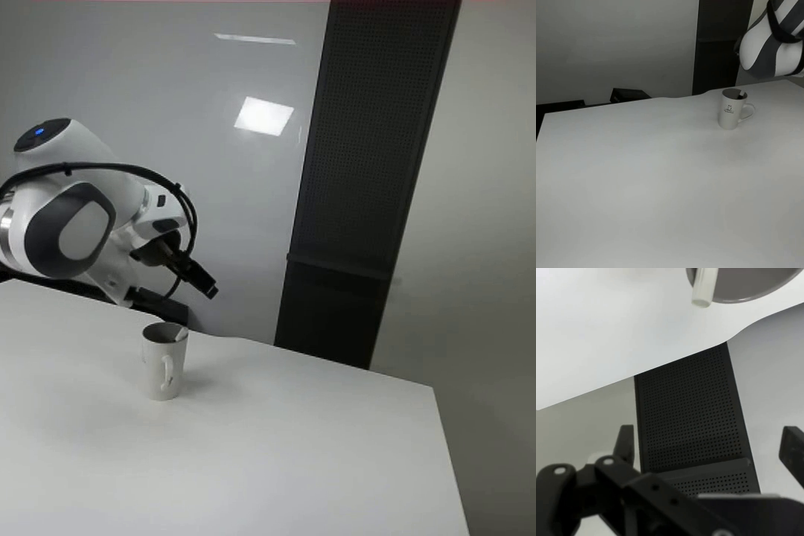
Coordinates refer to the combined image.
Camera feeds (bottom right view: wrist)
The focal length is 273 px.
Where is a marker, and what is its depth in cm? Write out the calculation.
Pixel: (705, 286)
Opposite edges: (693, 284), (714, 288)
Apparent span = √((714 − 693)² + (288 − 284)²) = 21 px
True span ≈ 1.4 cm
Depth = focal length × true span / apparent span = 273 × 1.4 / 21 = 18.2 cm
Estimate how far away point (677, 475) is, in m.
0.74
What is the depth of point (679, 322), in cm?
43.5
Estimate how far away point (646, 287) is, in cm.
35.8
